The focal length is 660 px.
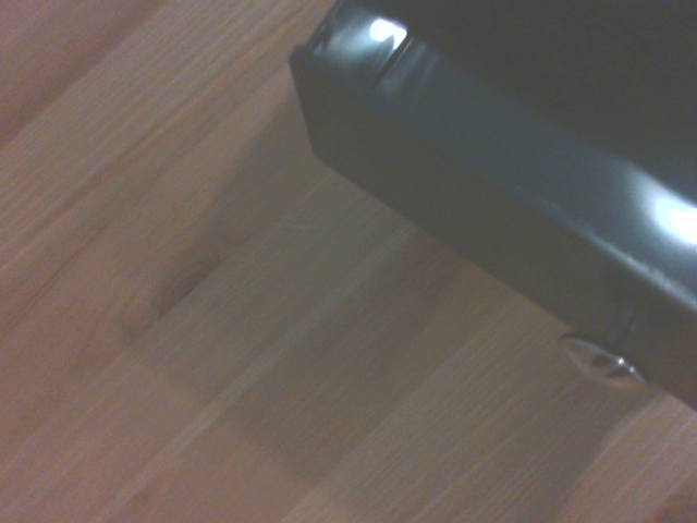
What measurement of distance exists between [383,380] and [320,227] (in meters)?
0.065

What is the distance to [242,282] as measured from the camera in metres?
0.257

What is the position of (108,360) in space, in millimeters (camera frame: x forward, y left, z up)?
(255, 91, -35)

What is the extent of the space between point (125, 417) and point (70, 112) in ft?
0.417

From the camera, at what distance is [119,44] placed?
27.9 cm

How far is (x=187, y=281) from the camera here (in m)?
0.259

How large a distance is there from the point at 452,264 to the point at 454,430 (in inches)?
2.46

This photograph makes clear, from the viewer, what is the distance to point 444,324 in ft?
0.819

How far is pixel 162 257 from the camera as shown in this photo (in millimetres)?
261

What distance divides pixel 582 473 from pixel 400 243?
0.106 metres

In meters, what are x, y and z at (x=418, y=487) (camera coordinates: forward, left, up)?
(0.240, -0.027, -0.079)

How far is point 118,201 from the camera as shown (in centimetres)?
26.7

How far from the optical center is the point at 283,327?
253 mm

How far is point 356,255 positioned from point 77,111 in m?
0.131

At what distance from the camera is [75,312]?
0.259 meters

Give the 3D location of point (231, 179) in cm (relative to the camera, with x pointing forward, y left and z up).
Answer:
(26.5, 4.6, 3.6)

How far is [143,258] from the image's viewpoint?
0.261 meters

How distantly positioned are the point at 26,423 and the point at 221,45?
0.169 meters
